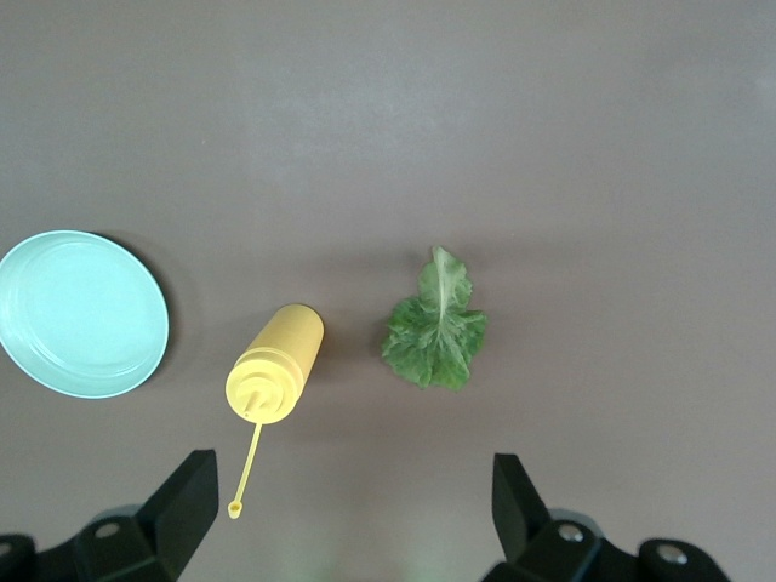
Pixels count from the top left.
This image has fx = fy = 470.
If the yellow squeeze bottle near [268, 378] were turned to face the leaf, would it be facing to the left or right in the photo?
right
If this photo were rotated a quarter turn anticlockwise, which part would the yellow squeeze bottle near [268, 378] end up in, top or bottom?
bottom
